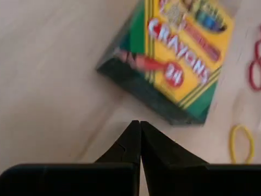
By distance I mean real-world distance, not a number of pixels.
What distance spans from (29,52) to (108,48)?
45 mm

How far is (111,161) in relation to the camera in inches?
2.34

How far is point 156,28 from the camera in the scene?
0.10m

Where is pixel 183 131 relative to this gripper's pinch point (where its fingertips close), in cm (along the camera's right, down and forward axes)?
(3.3, 0.5, 2.4)

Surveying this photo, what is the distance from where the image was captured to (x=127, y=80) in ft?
0.33

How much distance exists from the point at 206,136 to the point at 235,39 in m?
0.11

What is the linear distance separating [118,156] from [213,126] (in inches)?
4.56

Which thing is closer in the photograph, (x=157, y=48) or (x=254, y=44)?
(x=157, y=48)

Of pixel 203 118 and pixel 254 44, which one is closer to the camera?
pixel 203 118

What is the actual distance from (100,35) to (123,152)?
77 millimetres

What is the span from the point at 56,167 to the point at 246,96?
0.20 meters

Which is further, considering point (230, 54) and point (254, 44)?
point (254, 44)

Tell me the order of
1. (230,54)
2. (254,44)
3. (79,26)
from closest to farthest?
(79,26) < (230,54) < (254,44)

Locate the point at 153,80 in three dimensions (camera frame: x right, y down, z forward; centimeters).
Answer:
(1.2, -0.9, 9.2)

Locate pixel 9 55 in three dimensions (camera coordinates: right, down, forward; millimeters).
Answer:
(-60, -21, 84)

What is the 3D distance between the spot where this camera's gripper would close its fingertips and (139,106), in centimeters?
1.7

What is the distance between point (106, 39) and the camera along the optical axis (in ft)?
0.37

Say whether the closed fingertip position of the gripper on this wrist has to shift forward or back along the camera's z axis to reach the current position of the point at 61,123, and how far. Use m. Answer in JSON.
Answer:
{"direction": "back", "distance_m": 0.018}

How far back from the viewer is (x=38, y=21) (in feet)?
0.31

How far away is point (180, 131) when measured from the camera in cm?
13.2

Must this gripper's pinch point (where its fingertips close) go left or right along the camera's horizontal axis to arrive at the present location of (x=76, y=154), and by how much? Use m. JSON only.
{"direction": "left", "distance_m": 0.035}

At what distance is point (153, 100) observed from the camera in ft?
0.35

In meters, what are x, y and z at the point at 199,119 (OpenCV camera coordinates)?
(0.041, 0.013, 0.106)

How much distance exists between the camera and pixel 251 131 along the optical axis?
0.584 feet

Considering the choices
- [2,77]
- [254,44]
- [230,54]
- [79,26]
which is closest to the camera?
[2,77]

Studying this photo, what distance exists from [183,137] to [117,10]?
0.10 m

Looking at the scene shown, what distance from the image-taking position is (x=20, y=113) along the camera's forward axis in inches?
3.29
